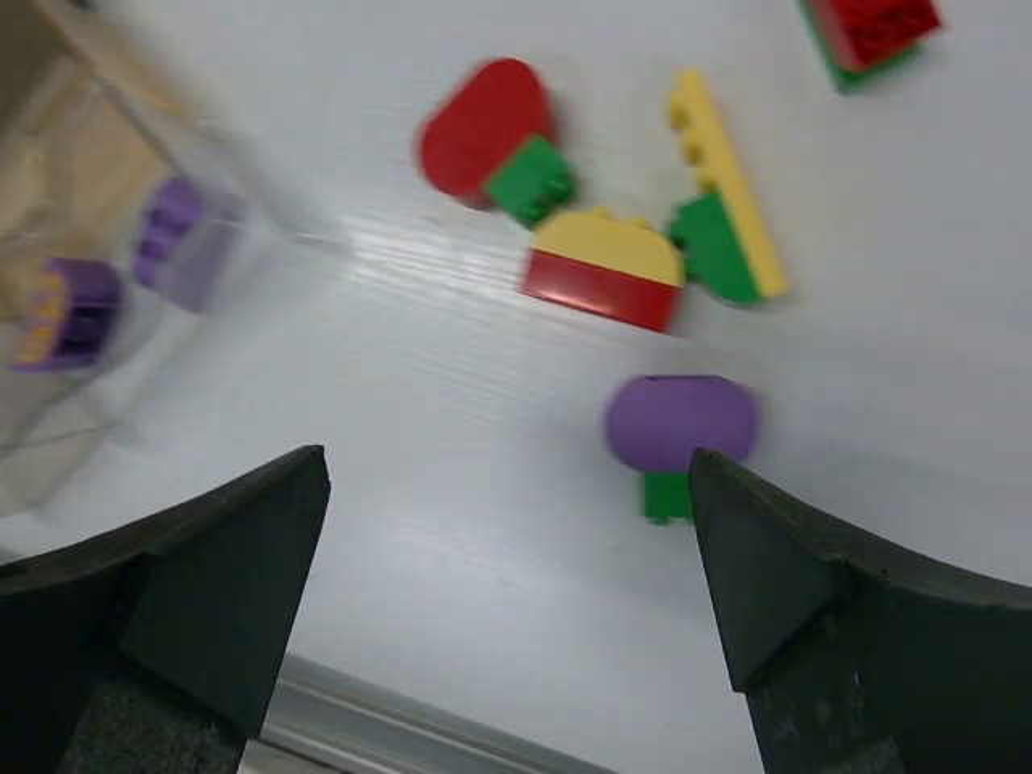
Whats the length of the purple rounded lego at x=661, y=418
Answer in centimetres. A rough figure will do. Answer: 6 cm
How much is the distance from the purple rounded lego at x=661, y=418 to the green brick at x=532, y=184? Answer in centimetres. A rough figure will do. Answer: 11 cm
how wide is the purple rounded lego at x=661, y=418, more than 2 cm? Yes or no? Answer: yes
